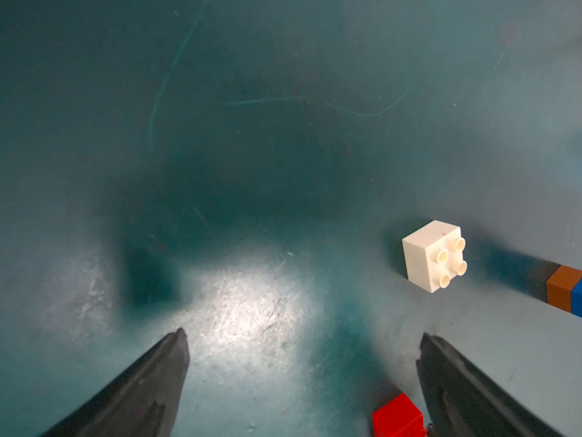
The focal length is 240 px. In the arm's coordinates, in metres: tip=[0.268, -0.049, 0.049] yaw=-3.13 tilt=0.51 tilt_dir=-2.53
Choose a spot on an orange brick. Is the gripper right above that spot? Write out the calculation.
Orange brick: pixel (565, 278)
Spot straight below the gripper: (273, 299)
Error right in the picture: about 0.311 m
Error up in the picture: about -0.044 m (measured in the arm's xy plane; from this camera angle, the point appears above the landing spot)
Picture right, in the arm's axes = (cos(yaw), sin(yaw)) = (cos(-3.13), sin(-3.13)) = (-1.000, -0.012)
Picture up, in the arm's axes = (-sin(yaw), cos(yaw)) = (0.012, -1.000)
Move = error right * picture right + error up * picture up = 0.311 * (-1.000, -0.012) + (-0.044) * (0.012, -1.000) = (-0.312, 0.040) m
Target = tip + move = (0.268, -0.049) + (-0.312, 0.040) = (-0.044, -0.009) m
Distance to move = sqrt((-0.312)^2 + 0.040^2) = 0.315 m
Lined up (within 0.02 m)? 0.315 >= 0.02, so no
